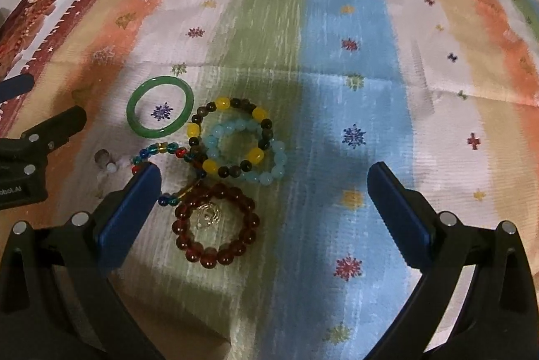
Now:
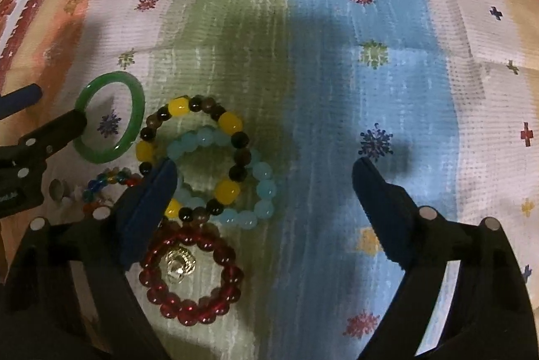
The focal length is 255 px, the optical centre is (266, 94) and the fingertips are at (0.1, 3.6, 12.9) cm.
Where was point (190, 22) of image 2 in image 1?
[231, 51]
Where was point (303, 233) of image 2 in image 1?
[304, 190]
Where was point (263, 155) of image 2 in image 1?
[279, 137]
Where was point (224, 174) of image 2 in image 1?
[253, 146]
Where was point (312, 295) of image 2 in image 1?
[309, 239]
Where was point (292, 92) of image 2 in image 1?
[299, 101]
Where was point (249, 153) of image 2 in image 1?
[272, 133]
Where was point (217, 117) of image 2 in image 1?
[251, 111]
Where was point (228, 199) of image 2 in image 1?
[256, 161]
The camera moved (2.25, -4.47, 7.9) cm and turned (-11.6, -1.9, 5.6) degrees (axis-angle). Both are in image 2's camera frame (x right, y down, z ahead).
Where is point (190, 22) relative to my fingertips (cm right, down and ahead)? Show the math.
In image 1: (231, 51)
Lens distortion: too large to triangulate
Estimated depth ≈ 19.2 cm
Right of the camera ≈ -6.1 cm
Down from the camera ≈ -5.7 cm
From the fingertips = (right, down, depth) - fingertips = (-6.1, -5.7, 19.2) - (0.1, 3.6, 12.9) = (-6.2, -9.3, 6.3) cm
If I closed now, would that point be between the fingertips? no
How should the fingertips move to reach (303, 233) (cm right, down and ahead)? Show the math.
In image 1: (304, 190)
Lens distortion: too large to triangulate
Estimated depth ≈ 12.8 cm
Right of the camera ≈ 2.1 cm
Down from the camera ≈ 7.9 cm
From the fingertips = (right, down, depth) - fingertips = (2.1, 7.9, 12.8) - (0.1, 3.6, 12.9) = (2.0, 4.3, -0.1) cm
If I closed now, would that point be between the fingertips? no
